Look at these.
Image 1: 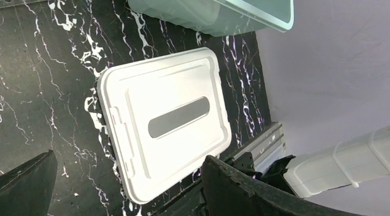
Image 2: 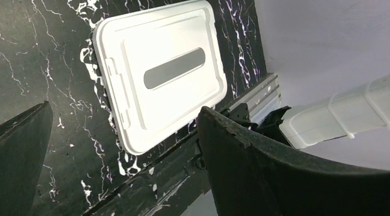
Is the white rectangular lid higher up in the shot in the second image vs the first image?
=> yes
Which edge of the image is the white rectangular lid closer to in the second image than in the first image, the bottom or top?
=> top
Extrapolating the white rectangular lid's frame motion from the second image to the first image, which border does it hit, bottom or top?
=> bottom
